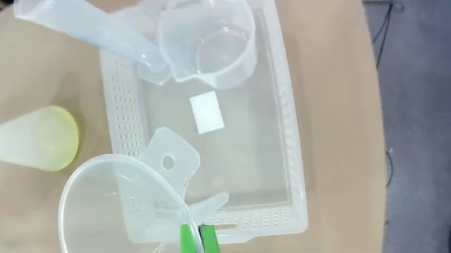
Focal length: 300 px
Operator: The small white block — how wide is it in reality?
Robot: A gripper closing on the small white block needs an opening of about 3.6 cm.
